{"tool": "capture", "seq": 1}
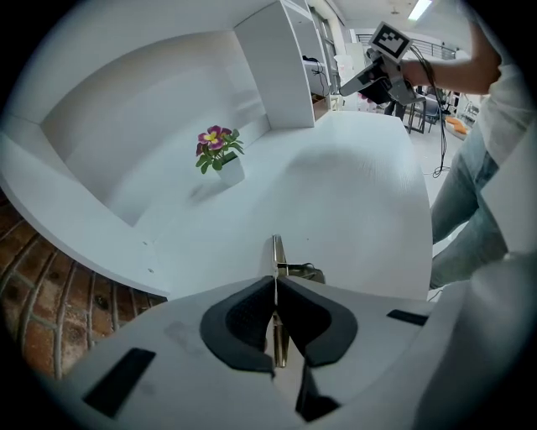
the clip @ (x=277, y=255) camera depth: 17.6 cm
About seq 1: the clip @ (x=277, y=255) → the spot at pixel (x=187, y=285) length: 17.8 cm
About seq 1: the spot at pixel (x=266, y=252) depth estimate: 18.8 cm
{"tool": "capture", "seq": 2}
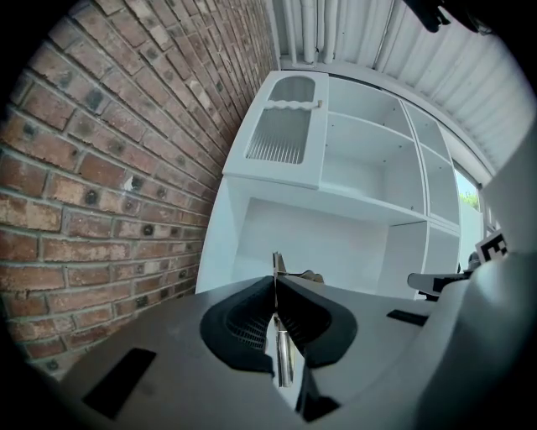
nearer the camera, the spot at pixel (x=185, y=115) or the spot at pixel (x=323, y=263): the spot at pixel (x=185, y=115)
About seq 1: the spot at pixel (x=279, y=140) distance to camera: 43.5 cm
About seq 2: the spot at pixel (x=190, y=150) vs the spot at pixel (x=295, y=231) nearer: the spot at pixel (x=190, y=150)
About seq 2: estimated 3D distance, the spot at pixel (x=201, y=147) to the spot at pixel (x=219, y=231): 31.0 cm
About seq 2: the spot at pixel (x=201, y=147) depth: 39.4 cm
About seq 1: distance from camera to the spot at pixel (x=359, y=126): 35.2 cm
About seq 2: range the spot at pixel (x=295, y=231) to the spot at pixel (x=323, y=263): 21.6 cm
